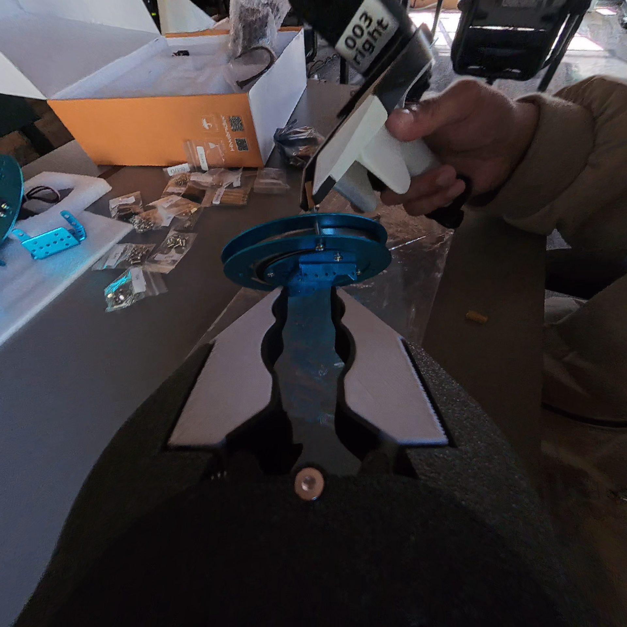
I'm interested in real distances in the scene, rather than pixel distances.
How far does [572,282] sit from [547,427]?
25.9 centimetres

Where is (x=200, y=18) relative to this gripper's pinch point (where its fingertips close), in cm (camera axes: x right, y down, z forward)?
(-95.0, -247.2, 206.2)

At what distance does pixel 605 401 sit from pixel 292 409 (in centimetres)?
22.4

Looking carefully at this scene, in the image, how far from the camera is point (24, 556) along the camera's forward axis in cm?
15.9

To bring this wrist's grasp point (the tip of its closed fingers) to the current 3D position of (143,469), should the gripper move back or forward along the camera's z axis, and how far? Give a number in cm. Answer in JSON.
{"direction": "back", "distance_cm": 9.5}

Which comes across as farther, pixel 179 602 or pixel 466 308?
pixel 466 308

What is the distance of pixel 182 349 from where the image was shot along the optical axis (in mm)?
230

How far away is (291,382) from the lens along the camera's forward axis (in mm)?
208

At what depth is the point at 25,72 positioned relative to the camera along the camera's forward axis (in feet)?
1.274

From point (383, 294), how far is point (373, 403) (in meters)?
0.189

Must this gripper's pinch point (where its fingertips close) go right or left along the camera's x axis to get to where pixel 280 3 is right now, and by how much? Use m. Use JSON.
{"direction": "left", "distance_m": 0.055}

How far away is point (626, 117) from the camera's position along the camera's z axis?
0.198m

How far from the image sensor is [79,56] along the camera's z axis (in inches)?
17.18

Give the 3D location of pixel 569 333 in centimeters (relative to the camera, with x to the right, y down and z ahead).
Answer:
(23.1, 1.8, 23.8)

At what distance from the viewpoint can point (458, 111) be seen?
18.6 centimetres

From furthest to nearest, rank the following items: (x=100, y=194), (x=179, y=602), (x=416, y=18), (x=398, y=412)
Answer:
(x=416, y=18) > (x=100, y=194) > (x=398, y=412) > (x=179, y=602)

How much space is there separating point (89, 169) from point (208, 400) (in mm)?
535

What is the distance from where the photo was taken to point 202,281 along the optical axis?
27.1cm

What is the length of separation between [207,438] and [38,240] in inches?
14.40

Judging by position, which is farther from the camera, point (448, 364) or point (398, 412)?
point (448, 364)

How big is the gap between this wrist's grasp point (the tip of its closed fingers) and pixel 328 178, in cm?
6.1

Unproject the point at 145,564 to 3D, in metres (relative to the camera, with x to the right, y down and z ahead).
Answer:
(-0.027, 0.040, 0.042)

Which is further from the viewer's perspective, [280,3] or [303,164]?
[280,3]

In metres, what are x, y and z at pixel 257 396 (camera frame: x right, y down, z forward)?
(-0.016, 0.023, 0.073)

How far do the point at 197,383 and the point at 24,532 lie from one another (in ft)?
0.683

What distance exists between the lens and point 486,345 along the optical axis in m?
0.215

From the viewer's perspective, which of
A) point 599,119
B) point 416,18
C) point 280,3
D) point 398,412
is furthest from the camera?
point 416,18
